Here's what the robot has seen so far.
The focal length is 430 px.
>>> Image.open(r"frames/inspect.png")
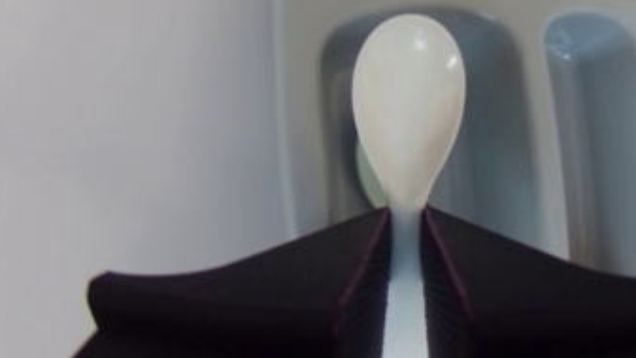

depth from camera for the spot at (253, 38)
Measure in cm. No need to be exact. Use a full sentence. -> The spot at (253, 38) sits 14 centimetres from the camera.
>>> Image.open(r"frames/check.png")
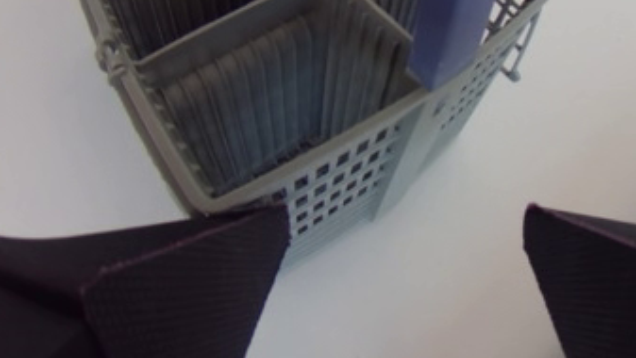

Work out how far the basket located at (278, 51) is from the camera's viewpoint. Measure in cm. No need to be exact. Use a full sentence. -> From the lens, the basket located at (278, 51) is about 16 centimetres away.
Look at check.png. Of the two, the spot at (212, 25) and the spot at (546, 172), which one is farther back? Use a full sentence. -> For the spot at (212, 25) versus the spot at (546, 172), the deeper object is the spot at (546, 172).
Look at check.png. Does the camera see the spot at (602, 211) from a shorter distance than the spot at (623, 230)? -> nope
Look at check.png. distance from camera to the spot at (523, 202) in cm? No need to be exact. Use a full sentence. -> From where the picture was taken, the spot at (523, 202) is about 22 centimetres away.
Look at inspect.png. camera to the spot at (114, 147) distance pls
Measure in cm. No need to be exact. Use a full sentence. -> The photo places the spot at (114, 147) at a depth of 13 centimetres.
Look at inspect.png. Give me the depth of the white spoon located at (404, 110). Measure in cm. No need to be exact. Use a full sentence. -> The distance from the camera to the white spoon located at (404, 110) is 10 centimetres.
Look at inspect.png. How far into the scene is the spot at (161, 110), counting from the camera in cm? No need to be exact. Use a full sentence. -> Along the camera's viewing axis, the spot at (161, 110) is 13 centimetres out.
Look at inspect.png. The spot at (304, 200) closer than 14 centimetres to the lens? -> yep
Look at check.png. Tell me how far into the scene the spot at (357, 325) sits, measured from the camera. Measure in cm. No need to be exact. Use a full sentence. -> The distance between the camera and the spot at (357, 325) comes out to 20 centimetres.
